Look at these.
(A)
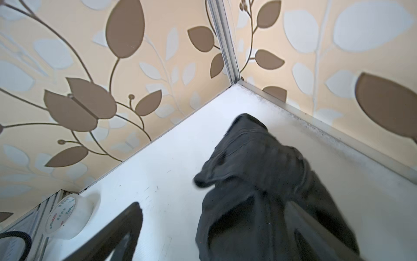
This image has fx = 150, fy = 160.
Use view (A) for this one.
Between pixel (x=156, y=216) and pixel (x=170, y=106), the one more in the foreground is pixel (x=156, y=216).
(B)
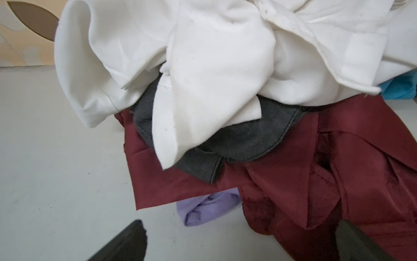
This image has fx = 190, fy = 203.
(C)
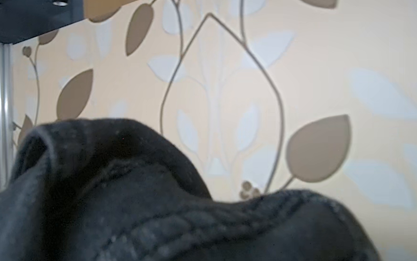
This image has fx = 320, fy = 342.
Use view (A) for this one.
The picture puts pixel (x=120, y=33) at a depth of 37.9 centimeters.
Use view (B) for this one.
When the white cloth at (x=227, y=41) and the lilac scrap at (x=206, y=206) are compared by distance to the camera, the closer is the white cloth.
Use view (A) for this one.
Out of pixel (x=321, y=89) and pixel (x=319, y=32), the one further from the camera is pixel (x=321, y=89).
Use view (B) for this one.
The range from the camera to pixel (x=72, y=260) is 19.6 centimeters.
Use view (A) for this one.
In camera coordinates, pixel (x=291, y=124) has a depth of 35.3 centimeters.
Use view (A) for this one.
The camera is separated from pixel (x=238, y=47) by 47.4 centimeters.
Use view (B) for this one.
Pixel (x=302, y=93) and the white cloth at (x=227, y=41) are 6.0 centimeters apart.
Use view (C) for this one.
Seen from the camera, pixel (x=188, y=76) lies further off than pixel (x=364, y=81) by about 10.3 centimeters.
